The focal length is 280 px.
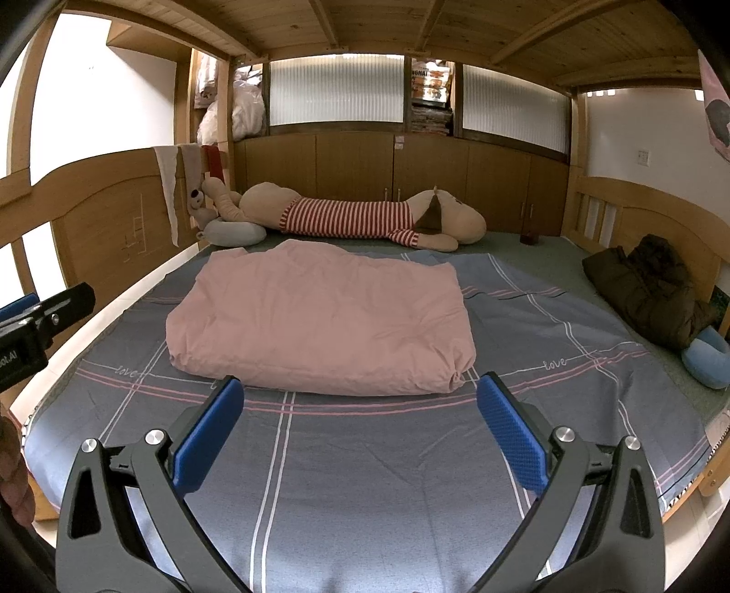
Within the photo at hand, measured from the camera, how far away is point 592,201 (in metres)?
1.065

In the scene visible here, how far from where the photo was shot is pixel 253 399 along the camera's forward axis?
40.7 centimetres

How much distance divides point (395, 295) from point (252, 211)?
2.770 feet

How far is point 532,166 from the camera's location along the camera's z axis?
1212mm

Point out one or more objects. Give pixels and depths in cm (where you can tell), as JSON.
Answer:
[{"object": "blue neck pillow", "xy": [710, 360]}, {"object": "dark jacket", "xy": [653, 287]}, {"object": "grey pillow", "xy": [235, 232], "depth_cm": 101.3}, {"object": "red-striped shirt", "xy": [356, 219], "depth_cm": 109.1}]

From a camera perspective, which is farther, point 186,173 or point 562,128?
point 562,128

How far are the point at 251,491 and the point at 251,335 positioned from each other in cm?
22.9

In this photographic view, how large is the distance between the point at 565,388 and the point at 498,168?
1245 mm

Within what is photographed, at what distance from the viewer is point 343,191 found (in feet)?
4.367

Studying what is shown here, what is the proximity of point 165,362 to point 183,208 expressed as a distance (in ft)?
2.404

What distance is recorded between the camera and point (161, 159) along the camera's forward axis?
0.720m

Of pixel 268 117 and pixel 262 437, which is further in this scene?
pixel 268 117

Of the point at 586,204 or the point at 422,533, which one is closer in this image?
the point at 422,533

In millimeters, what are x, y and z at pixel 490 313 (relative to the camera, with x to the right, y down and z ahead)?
(314, 40, 628)

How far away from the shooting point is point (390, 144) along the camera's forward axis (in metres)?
1.221

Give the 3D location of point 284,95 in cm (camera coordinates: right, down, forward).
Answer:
(-40.1, -105.8, 115.4)

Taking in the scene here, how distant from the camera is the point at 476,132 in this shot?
46.68 inches

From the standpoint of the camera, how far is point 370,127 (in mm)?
1241
